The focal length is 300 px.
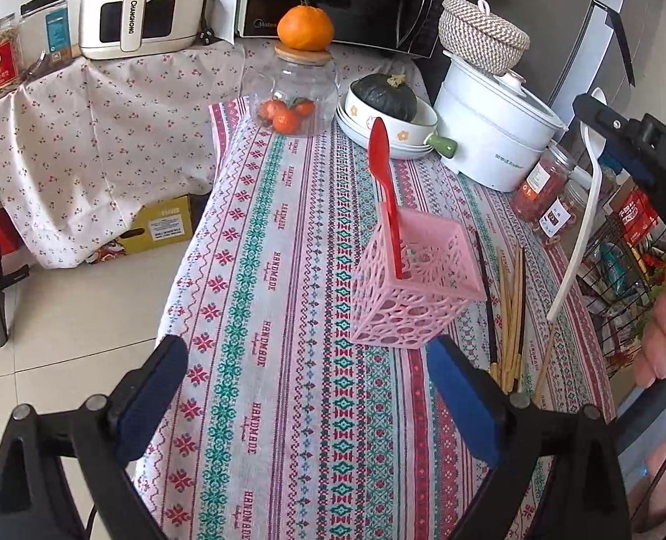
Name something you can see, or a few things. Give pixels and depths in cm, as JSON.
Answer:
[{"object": "dark squash", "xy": [385, 95], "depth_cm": 37.4}]

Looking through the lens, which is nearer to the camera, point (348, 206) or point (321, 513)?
point (321, 513)

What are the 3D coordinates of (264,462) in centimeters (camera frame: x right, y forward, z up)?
(-4.5, 18.2, -14.0)

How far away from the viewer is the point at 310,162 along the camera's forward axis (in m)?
0.384

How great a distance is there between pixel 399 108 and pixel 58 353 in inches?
29.83

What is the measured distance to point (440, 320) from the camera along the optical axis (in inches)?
8.70

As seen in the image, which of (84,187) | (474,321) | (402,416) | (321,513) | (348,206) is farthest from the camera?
(84,187)

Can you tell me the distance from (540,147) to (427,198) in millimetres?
231

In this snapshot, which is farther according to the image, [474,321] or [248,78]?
[248,78]

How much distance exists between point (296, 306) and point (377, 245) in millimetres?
94

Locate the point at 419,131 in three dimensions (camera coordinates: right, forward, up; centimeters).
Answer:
(12.7, 38.8, 19.6)

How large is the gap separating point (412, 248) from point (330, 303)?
88mm

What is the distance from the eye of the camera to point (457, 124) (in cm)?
41.9

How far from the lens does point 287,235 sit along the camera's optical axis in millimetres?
303

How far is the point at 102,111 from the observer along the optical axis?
351 millimetres

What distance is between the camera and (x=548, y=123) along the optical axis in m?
0.336

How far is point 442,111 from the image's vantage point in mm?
438

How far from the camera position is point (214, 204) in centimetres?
30.8
